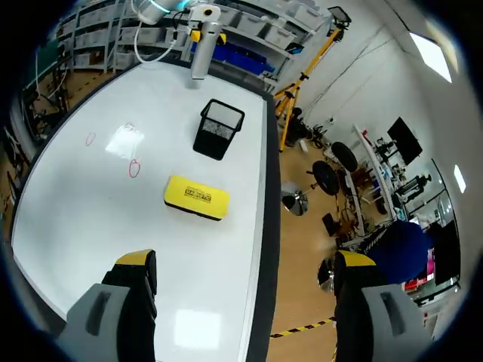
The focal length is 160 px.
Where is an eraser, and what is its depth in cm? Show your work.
Position in the image: (195, 198)
Endpoints: (165, 188), (228, 208)
Span in pixels = sqrt((228 - 165)^2 + (208 - 188)^2) = 66 px
True span ≈ 11.3 cm
Depth = focal length * true span / span in pixels = 160 * 11.3 / 66 = 27.4 cm
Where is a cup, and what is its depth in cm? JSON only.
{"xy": [219, 127], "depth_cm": 27.2}
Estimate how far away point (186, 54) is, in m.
1.365
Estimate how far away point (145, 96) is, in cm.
34.7
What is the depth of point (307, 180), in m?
1.830
